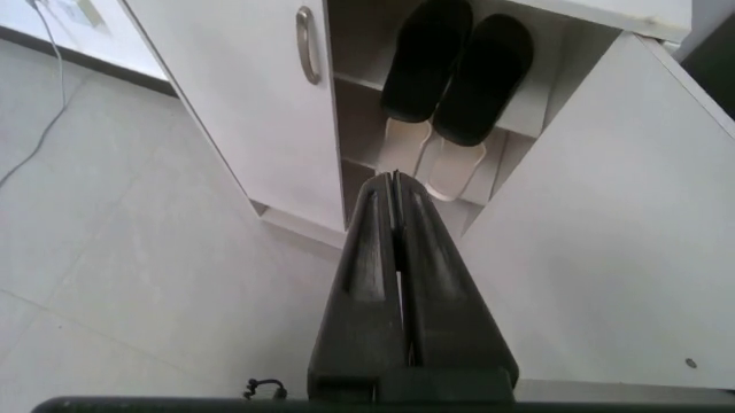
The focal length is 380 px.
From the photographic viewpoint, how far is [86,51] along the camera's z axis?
1291 mm

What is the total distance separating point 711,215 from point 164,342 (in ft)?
3.86

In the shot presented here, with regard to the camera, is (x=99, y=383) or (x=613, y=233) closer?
(x=613, y=233)

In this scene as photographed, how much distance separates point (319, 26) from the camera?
1.333 feet

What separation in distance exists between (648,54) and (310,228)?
93.8cm

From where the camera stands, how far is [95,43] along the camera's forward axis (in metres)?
1.23

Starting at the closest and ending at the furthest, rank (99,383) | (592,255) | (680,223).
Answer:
1. (680,223)
2. (592,255)
3. (99,383)

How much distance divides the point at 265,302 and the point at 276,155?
0.53m

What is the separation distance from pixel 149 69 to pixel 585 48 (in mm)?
1274

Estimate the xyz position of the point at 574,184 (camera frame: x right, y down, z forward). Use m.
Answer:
(0.241, -0.022, 0.428)

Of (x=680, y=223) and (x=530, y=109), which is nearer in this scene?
(x=680, y=223)

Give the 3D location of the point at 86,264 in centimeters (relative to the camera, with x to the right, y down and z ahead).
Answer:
(-82.7, 18.3, 112.7)

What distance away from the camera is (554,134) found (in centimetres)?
42.9

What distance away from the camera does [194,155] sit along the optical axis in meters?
1.26

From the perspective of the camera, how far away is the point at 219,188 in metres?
1.22

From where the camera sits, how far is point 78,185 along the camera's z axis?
4.009ft

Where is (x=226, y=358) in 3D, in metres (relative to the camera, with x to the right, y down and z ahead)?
(-0.373, 0.424, 1.030)

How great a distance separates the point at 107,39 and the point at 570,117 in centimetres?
135.3

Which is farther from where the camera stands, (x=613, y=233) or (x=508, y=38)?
(x=508, y=38)

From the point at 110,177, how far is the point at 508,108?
48.62 inches

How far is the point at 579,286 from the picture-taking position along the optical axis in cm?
48.5

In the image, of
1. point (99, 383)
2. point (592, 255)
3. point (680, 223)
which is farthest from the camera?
point (99, 383)

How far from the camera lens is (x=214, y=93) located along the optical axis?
1.971 ft
